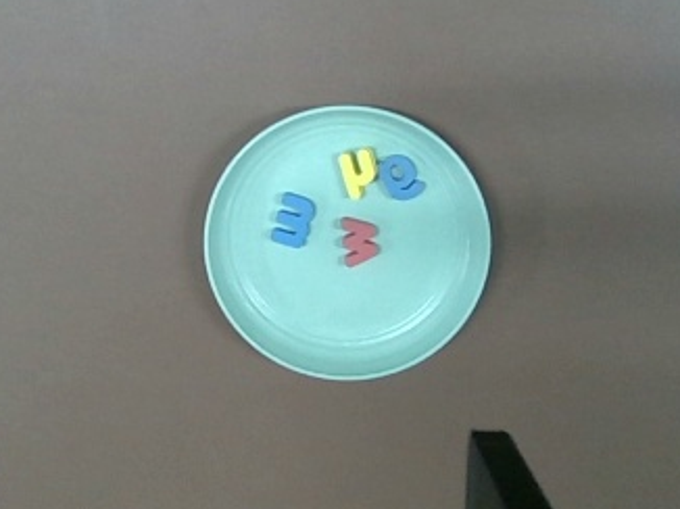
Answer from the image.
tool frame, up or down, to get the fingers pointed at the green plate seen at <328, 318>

The gripper should go down.

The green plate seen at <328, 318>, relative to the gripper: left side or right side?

Right, that's it.

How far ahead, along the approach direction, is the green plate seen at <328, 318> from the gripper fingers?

Something like 16.7 in.

